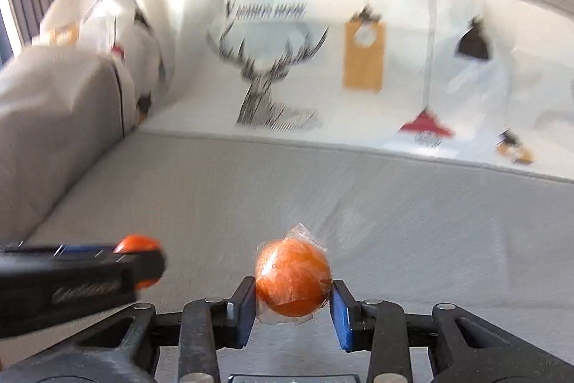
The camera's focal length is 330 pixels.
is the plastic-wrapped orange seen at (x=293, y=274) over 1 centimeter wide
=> yes
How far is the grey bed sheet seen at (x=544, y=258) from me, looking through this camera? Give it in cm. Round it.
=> 27 centimeters
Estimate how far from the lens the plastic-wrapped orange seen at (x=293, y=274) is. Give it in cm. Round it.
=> 13 centimeters
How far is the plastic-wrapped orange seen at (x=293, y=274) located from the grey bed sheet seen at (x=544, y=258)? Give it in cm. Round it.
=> 31 centimeters
